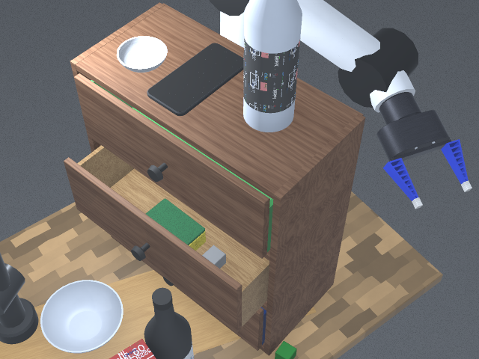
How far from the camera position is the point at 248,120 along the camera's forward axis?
106.1 centimetres

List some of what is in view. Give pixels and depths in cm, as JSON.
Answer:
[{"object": "bowl", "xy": [141, 54], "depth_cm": 116.3}, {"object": "bottle", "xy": [168, 330], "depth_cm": 112.2}]

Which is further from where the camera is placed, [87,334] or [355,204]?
[355,204]

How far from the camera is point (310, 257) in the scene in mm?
1228

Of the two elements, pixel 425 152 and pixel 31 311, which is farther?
pixel 31 311

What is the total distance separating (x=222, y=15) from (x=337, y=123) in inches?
12.08

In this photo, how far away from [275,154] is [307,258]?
261mm

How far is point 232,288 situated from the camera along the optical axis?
1.088 metres

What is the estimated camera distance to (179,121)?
1072mm

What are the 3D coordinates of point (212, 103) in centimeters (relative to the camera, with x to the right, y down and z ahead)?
(-4.2, -11.6, 109.6)

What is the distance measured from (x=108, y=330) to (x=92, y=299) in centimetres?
7.5

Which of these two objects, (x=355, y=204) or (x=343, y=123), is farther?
(x=355, y=204)

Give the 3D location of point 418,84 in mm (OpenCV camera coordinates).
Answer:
(679, -361, 2720)

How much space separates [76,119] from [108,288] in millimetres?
1329

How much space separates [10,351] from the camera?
1.347 meters

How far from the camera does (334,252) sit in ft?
4.361

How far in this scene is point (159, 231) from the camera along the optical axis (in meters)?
1.149

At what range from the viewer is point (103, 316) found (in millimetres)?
1389
